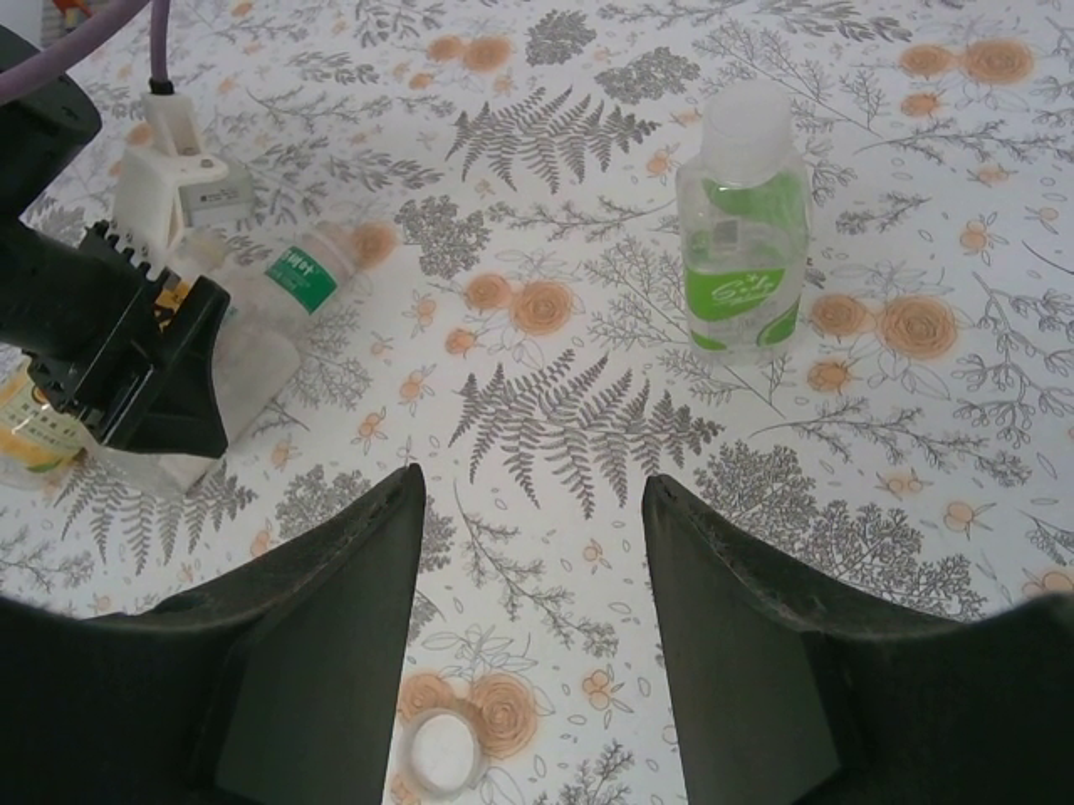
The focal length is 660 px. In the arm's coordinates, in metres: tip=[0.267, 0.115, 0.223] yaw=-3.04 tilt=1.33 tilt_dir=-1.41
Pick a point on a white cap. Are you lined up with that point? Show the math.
White cap: at (442, 750)
Going straight down, the gripper lands at: (634, 615)
Gap right in the picture ≈ -0.101 m
Gap up in the picture ≈ -0.063 m
Picture right, in the arm's axes = (cos(yaw), sin(yaw)) = (cos(-3.04), sin(-3.04)) = (-0.995, -0.101)
Picture up, in the arm's axes = (-sin(yaw), cos(yaw)) = (0.101, -0.995)
Move = gap right · picture right + gap up · picture up = -0.101 · (-0.995, -0.101) + (-0.063) · (0.101, -0.995) = (0.094, 0.073) m
Goal = tip + move = (0.267, 0.115) + (0.094, 0.073) = (0.361, 0.188) m
Length of the move = √(0.094² + 0.073²) = 0.119 m
Lined up (within 0.02 m)? 0.119 ≥ 0.02, so no
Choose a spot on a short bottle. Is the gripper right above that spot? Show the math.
Short bottle: at (744, 252)
Going straight down, the gripper lands at: (634, 615)
Gap right in the picture ≈ 0.067 m
Gap up in the picture ≈ 0.132 m
Picture right, in the arm's axes = (cos(yaw), sin(yaw)) = (cos(-3.04), sin(-3.04)) = (-0.995, -0.101)
Picture up, in the arm's axes = (-sin(yaw), cos(yaw)) = (0.101, -0.995)
Move = gap right · picture right + gap up · picture up = 0.067 · (-0.995, -0.101) + 0.132 · (0.101, -0.995) = (-0.053, -0.138) m
Goal = tip + move = (0.267, 0.115) + (-0.053, -0.138) = (0.214, -0.023) m
Length of the move = √((-0.053)² + (-0.138)²) = 0.148 m
Lined up (within 0.02 m)? 0.148 ≥ 0.02, so no
